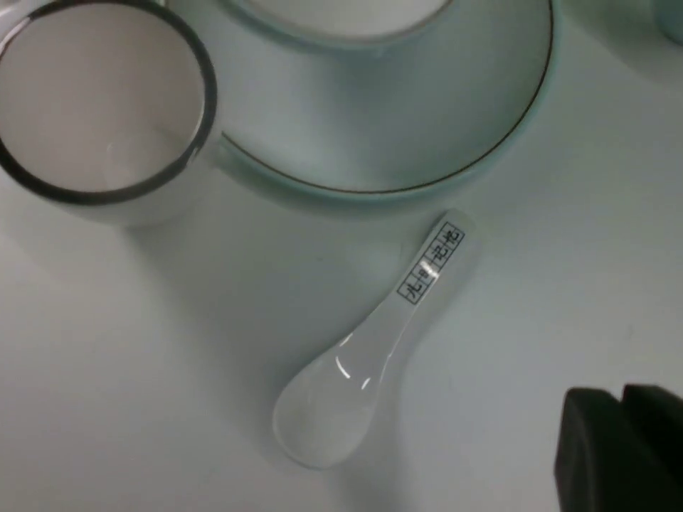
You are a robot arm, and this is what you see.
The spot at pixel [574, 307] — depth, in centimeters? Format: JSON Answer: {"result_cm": 29.4}
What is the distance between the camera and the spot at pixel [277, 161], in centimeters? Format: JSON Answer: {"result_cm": 29.8}
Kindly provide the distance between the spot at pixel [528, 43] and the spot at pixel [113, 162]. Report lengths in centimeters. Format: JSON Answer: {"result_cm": 20.0}
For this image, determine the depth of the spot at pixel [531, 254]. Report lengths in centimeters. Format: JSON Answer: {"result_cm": 29.9}
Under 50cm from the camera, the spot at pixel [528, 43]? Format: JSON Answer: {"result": true}
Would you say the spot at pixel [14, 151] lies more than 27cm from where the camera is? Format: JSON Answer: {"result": false}
